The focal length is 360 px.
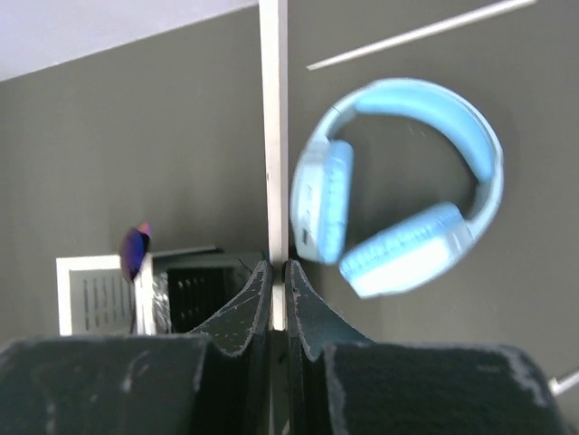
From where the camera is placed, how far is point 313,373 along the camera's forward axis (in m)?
0.042

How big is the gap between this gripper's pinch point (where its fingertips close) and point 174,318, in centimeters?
20.2

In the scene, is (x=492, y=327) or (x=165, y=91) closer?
(x=492, y=327)

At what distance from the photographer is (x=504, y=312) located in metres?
0.352

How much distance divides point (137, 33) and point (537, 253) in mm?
537

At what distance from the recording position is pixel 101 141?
0.488 metres

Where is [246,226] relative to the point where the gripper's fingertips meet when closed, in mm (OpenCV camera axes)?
(-48, -13, 279)

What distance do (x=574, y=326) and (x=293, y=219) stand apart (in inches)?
11.34

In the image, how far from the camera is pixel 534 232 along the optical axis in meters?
0.345

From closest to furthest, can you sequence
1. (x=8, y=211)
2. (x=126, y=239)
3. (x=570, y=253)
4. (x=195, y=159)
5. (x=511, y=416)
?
(x=511, y=416) < (x=126, y=239) < (x=570, y=253) < (x=195, y=159) < (x=8, y=211)

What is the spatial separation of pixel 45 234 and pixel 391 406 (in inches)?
23.83

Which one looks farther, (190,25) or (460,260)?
(190,25)

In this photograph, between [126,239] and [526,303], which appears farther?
[526,303]

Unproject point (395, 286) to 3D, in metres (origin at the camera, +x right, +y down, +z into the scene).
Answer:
(0.092, 0.057, 0.306)

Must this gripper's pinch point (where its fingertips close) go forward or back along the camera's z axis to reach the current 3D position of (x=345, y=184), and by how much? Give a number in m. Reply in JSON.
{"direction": "forward", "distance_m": 0.161}

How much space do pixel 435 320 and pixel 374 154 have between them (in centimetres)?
18.7

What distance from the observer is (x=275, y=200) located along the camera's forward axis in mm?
124

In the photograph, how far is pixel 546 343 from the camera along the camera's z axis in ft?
1.120

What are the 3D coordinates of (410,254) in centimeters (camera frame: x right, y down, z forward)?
(9.9, 2.8, 29.1)

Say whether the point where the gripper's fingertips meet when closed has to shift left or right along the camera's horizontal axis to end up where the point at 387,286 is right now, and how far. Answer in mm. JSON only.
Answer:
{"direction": "right", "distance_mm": 89}

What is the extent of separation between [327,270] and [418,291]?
0.100 meters

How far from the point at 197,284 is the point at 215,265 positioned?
7.3cm

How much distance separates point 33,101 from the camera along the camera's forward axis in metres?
0.522

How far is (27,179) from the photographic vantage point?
523mm

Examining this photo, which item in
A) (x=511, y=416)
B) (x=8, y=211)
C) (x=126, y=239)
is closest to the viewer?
(x=511, y=416)

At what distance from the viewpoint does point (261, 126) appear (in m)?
0.425

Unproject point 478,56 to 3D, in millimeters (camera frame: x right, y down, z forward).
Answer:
(194, -169, 361)
